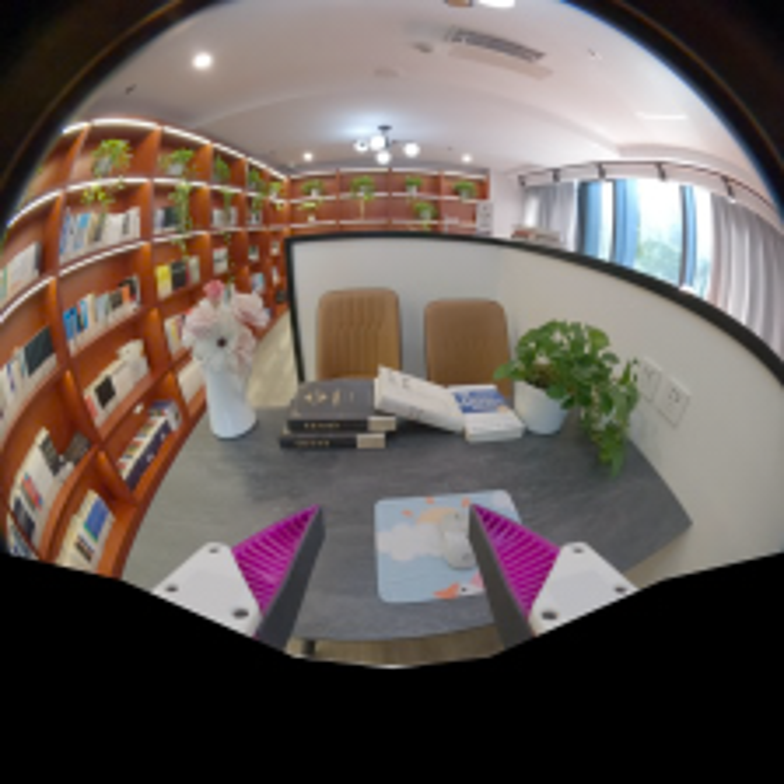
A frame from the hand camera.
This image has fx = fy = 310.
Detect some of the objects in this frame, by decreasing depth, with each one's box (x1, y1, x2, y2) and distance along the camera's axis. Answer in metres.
1. potted green plant: [350, 175, 374, 217]; 3.897 m
2. potted green plant: [402, 175, 424, 196]; 3.880 m
3. potted green plant: [452, 178, 476, 200]; 3.865 m
4. grey curtain: [522, 182, 578, 252]; 3.108 m
5. brown chair: [315, 287, 402, 382]; 1.492 m
6. brown chair: [424, 298, 514, 399]; 1.276 m
7. white book: [448, 385, 525, 441]; 0.718 m
8. black book: [287, 378, 396, 434]; 0.690 m
9. white book: [374, 368, 466, 434]; 0.680 m
10. white flower vase: [514, 382, 567, 434]; 0.658 m
11. white flower vase: [203, 368, 256, 438]; 0.655 m
12. black book: [280, 430, 385, 448]; 0.642 m
13. potted green plant: [494, 322, 640, 476]; 0.640 m
14. white wall socket: [637, 357, 662, 402]; 0.569 m
15. pink artificial flower: [203, 280, 224, 308]; 0.497 m
16. blue mouse pad: [374, 490, 522, 602]; 0.413 m

